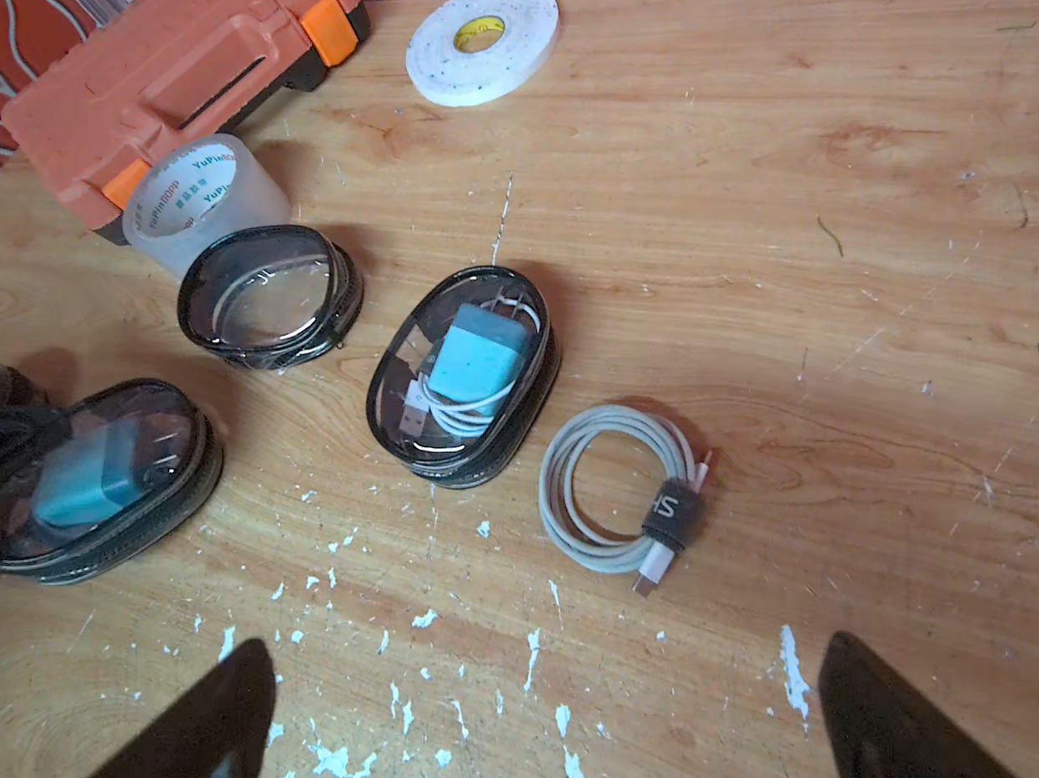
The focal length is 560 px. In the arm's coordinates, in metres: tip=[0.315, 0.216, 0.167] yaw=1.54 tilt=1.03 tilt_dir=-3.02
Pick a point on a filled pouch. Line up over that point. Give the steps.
Filled pouch: at (113, 467)
Spot straight below the gripper: (645, 694)
Error right in the picture ~ -0.262 m
Error up in the picture ~ 0.092 m
Picture right, in the arm's axes = (cos(yaw), sin(yaw)) = (cos(1.54), sin(1.54)) = (0.031, 1.000)
Picture up, in the arm's axes = (-sin(yaw), cos(yaw)) = (-1.000, 0.031)
Move = error right * picture right + error up * picture up = -0.262 * (0.031, 1.000) + 0.092 * (-1.000, 0.031) = (-0.100, -0.259) m
Goal = tip + move = (0.315, 0.216) + (-0.100, -0.259) = (0.215, -0.043) m
Distance to move = sqrt((-0.100)**2 + (-0.259)**2) = 0.278 m
Lined up before moving (within 0.02 m)? 0.278 >= 0.02, so no
